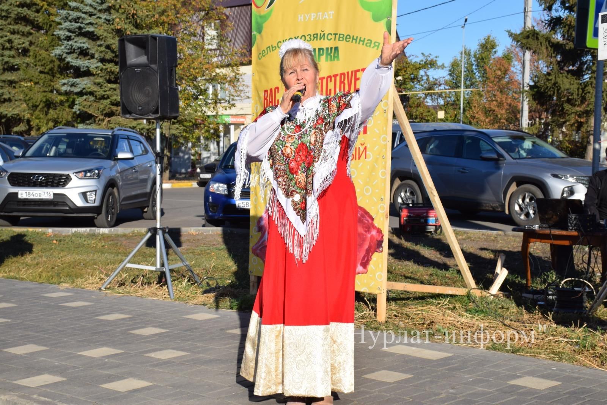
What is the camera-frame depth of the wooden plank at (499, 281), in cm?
701.6
